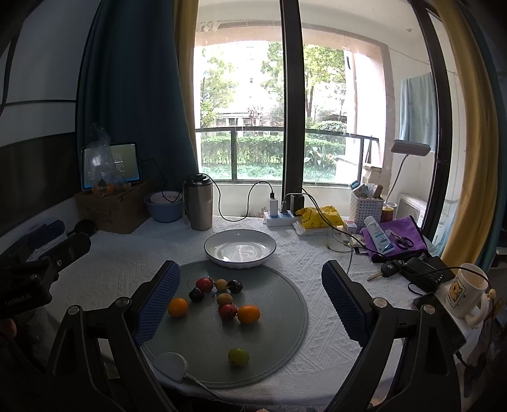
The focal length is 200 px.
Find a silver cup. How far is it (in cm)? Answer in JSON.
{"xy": [199, 203], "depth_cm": 57.2}
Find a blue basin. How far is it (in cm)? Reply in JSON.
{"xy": [163, 208], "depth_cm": 60.0}
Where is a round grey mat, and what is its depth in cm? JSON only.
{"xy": [272, 317], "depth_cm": 29.1}
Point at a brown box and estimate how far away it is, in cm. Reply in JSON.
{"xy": [111, 211], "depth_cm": 50.9}
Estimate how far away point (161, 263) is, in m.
0.430
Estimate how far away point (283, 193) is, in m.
0.759
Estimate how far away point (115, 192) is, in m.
0.514
